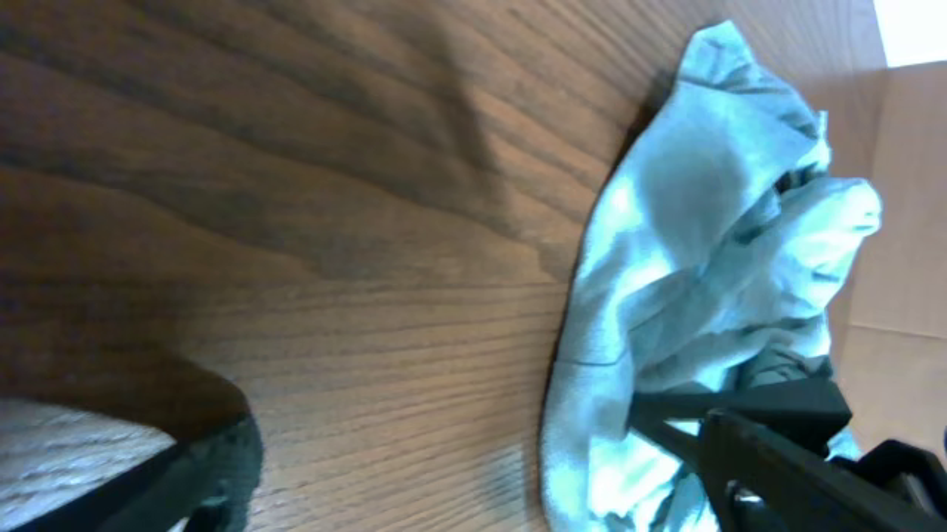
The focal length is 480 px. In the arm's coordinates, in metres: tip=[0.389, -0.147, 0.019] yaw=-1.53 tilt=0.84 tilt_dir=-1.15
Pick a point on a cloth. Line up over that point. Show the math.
Cloth: pixel (708, 318)
Where the gripper would land: (373, 385)
Gap right in the picture: about 0.137 m
Gap up in the picture: about -0.005 m (measured parallel to the ground, though from here the point appears above the landing spot)
Picture right, in the arm's axes = (cos(yaw), sin(yaw)) = (cos(-1.53), sin(-1.53)) = (0.041, -0.999)
Picture up, in the arm's axes = (-sin(yaw), cos(yaw)) = (0.999, 0.041)
Move = gap right * picture right + gap up * picture up = 0.137 * (0.041, -0.999) + (-0.005) * (0.999, 0.041) = (0.001, -0.137) m
Target = tip + move = (0.389, -0.147) + (0.001, -0.137) = (0.390, -0.284) m
Distance to move = sqrt(0.001^2 + (-0.137)^2) = 0.137 m
Lined up to begin with (within 0.02 m)? 0.137 >= 0.02, so no
